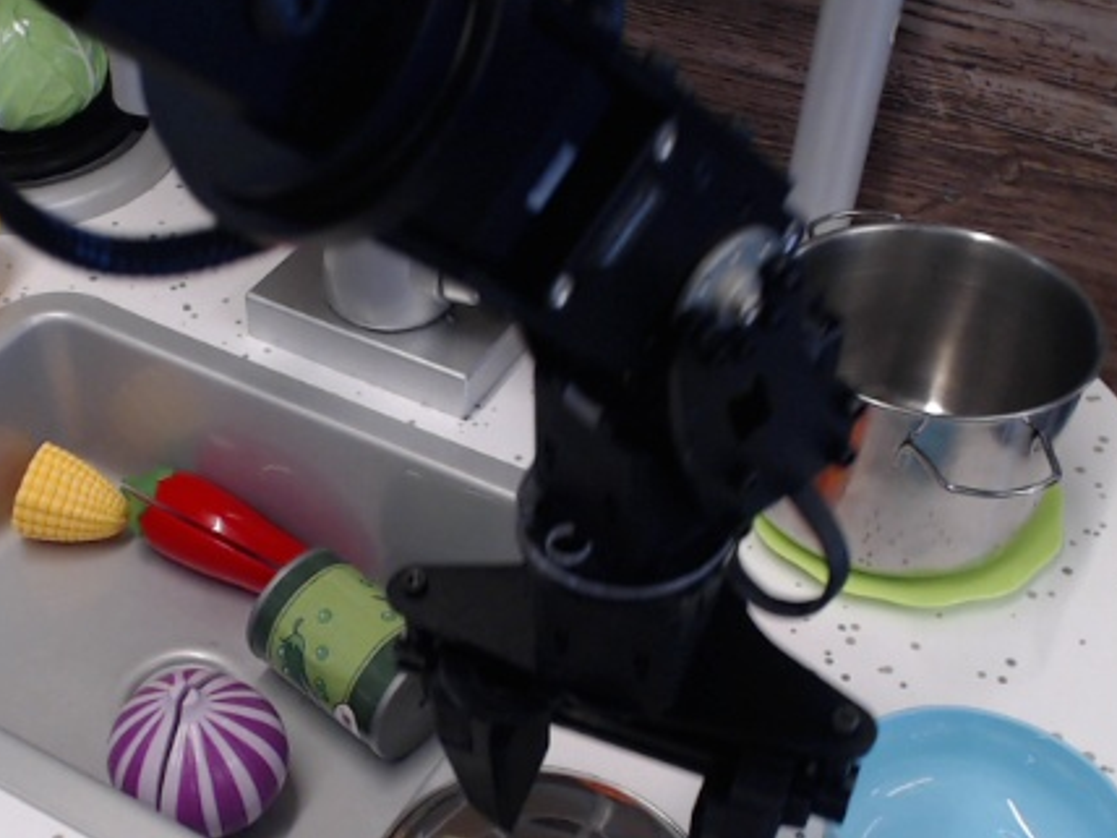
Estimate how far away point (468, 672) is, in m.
0.338
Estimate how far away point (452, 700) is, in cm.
33.7
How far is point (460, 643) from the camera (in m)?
0.339
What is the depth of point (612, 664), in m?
0.306
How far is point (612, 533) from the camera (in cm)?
27.4
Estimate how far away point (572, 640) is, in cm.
30.6
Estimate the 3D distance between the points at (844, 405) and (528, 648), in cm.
8.7
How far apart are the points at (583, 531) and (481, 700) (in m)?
0.068
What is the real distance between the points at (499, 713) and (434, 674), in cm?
1.6
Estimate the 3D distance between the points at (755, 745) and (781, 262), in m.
0.122
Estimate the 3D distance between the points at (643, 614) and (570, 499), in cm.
2.7
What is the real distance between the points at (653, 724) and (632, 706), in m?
0.020
